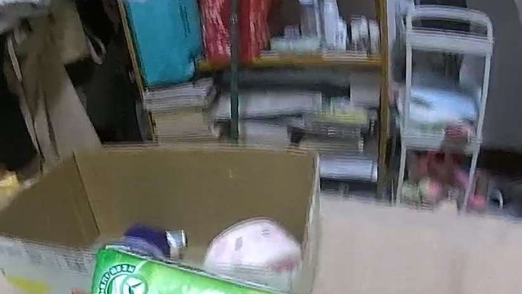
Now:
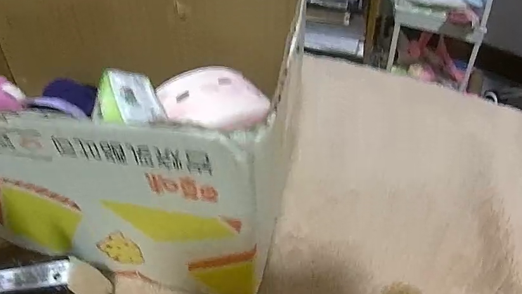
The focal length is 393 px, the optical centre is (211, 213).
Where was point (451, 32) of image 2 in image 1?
[451, 147]
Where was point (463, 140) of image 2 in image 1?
[445, 253]
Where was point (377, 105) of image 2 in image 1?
[378, 235]
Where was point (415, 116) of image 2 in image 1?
[407, 239]
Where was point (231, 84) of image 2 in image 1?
[271, 235]
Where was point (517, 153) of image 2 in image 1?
[491, 255]
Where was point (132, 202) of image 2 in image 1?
out of view
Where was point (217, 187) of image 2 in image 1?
out of view
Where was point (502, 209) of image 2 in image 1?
out of view
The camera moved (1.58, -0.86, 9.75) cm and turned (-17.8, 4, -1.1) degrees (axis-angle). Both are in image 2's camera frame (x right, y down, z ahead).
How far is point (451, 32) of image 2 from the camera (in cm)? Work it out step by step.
In image 1: (451, 147)
Lens distortion: too large to triangulate
Depth ≈ 60.0 cm
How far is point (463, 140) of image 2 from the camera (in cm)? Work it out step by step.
In image 1: (445, 253)
Lens distortion: too large to triangulate
Depth ≈ 25.2 cm
